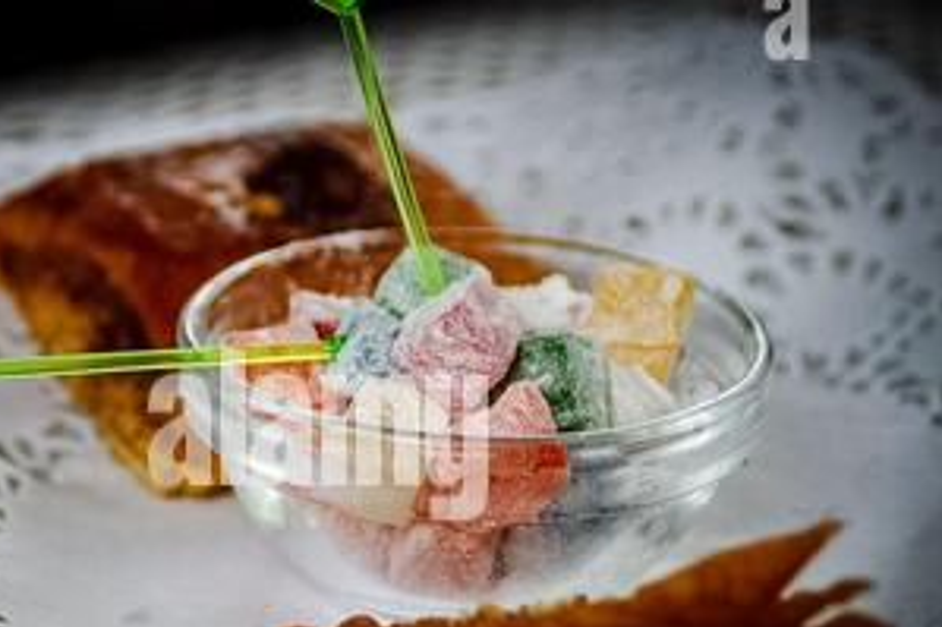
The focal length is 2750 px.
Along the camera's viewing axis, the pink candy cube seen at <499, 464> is 34 cm out.
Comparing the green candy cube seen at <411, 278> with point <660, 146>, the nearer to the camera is the green candy cube seen at <411, 278>.
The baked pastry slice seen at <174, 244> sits 42 cm from the camera.
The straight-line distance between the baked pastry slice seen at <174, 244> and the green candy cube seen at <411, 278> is 7 cm.
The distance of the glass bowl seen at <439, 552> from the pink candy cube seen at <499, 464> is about 2 cm.
